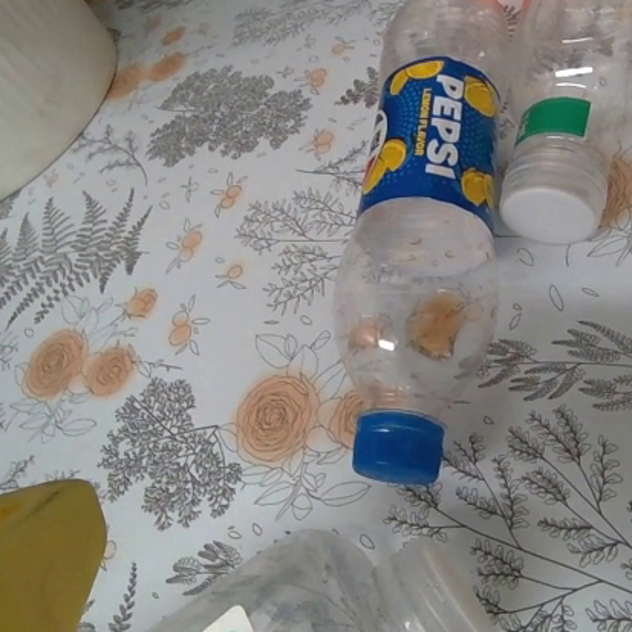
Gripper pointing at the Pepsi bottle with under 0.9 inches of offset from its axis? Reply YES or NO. YES.
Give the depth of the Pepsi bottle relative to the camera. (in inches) 8.5
